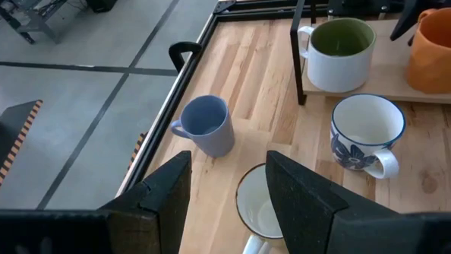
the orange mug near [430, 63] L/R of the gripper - right
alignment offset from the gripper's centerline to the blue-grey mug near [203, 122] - left: 2.3 cm, down: 11.2 cm
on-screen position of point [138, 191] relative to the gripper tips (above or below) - below
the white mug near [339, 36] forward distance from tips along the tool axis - 35.1 cm
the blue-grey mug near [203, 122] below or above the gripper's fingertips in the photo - above
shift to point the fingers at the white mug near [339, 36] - right: 21.3 cm, up: 4.5 cm
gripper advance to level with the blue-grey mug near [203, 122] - 35.0 cm
